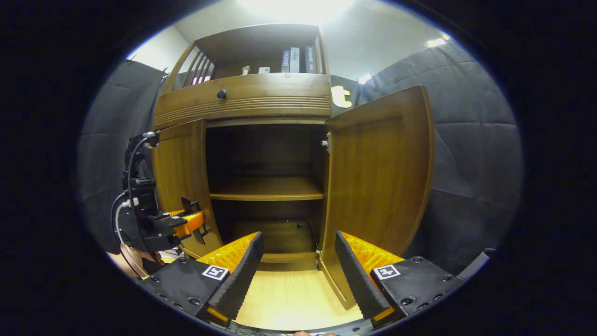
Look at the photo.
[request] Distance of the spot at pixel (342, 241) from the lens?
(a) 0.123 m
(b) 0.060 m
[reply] (a) 0.123 m
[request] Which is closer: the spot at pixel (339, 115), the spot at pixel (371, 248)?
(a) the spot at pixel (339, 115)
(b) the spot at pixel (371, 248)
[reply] (b) the spot at pixel (371, 248)
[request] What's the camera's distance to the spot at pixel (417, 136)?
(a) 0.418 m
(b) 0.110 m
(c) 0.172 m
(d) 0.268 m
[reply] (b) 0.110 m
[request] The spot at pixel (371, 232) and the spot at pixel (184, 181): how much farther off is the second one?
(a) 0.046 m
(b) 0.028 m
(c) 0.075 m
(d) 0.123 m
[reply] (d) 0.123 m
